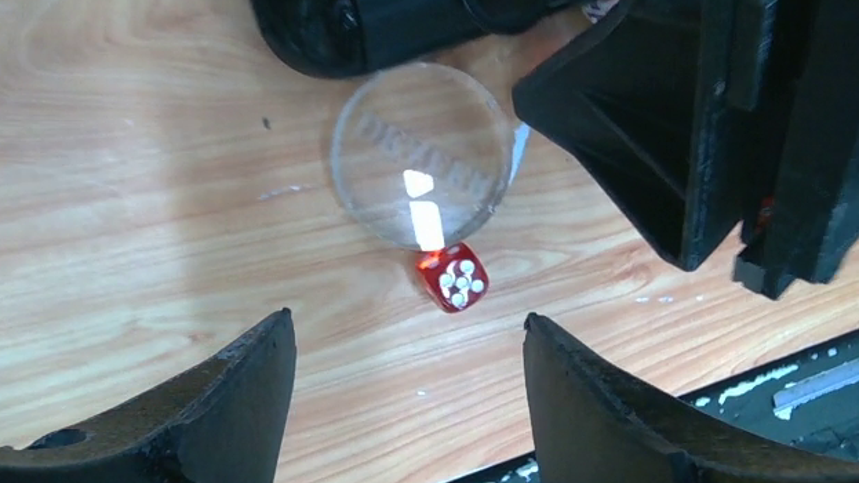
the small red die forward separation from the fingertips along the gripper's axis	1.5 inches
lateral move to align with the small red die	Right 0.5 inches
